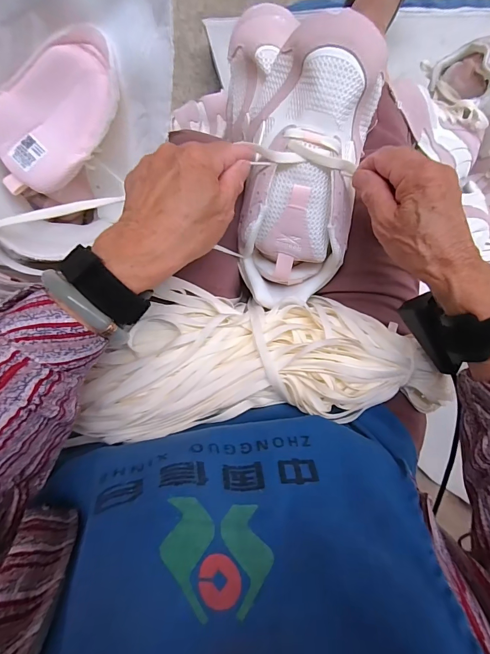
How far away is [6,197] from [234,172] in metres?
0.198

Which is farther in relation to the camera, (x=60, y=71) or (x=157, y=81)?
(x=60, y=71)

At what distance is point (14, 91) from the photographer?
29.1 cm

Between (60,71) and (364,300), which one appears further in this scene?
(364,300)

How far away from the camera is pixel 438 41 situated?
2.139 ft

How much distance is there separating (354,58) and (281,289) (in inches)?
8.19

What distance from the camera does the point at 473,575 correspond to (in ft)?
0.792

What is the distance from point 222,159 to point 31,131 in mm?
167

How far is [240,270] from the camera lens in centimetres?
37.4

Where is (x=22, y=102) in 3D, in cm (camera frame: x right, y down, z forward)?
(-17.6, -18.0, 29.5)

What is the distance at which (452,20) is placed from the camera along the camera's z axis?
64.9 cm

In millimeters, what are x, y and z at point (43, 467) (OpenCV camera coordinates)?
(-147, 104, 281)

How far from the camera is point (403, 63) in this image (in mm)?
636

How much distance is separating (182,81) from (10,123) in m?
0.450

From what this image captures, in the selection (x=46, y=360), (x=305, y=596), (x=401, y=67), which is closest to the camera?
(x=305, y=596)

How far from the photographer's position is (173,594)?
17.7cm

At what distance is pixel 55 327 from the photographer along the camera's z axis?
0.218m

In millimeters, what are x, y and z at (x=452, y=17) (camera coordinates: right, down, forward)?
(409, -606, 651)

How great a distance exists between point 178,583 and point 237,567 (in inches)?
1.42

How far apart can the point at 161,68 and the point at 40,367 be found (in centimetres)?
21.6

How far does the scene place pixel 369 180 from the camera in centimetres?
27.8

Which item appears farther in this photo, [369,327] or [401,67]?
[401,67]

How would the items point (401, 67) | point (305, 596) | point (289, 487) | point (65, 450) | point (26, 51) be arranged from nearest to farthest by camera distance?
point (305, 596), point (289, 487), point (26, 51), point (65, 450), point (401, 67)
